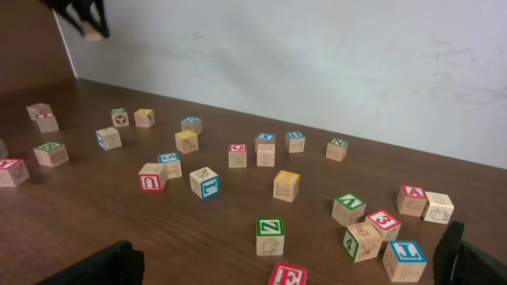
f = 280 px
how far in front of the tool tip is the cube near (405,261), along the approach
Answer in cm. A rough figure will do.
About 14 cm

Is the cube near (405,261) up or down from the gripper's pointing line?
Down

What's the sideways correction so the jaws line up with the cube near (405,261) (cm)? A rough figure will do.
Right by 13 cm

